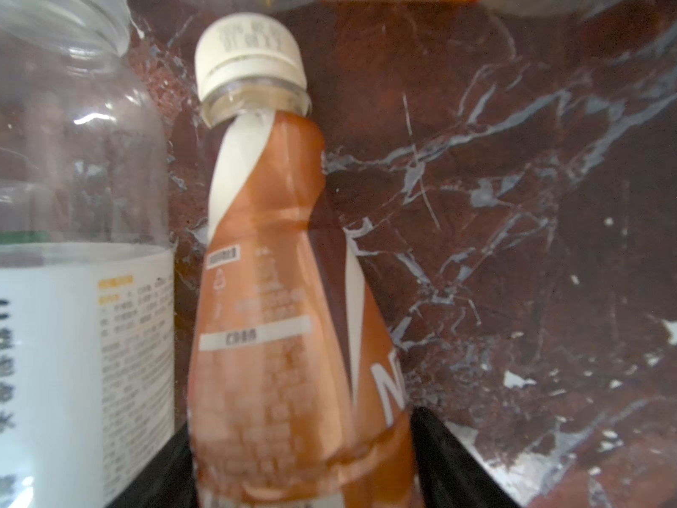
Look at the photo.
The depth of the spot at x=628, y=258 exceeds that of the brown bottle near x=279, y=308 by 4 cm.
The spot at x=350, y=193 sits 10 cm from the camera.
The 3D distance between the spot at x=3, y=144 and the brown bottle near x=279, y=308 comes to 8 cm.
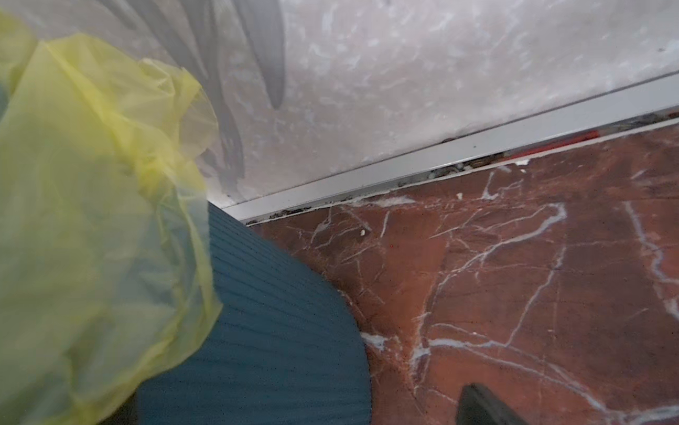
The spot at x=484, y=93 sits 28 cm from the camera.
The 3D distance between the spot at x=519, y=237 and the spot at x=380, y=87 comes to 14 cm.
